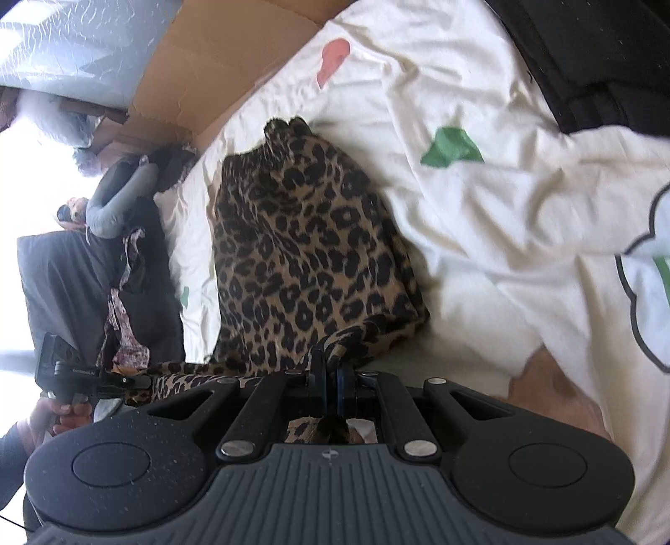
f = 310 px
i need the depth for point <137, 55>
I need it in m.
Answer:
0.42
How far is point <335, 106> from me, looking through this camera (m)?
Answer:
0.31
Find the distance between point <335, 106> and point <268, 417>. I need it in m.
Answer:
0.33
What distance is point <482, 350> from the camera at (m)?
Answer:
0.17
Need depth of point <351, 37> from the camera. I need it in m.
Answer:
0.28
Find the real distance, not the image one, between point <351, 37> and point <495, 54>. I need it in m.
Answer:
0.19
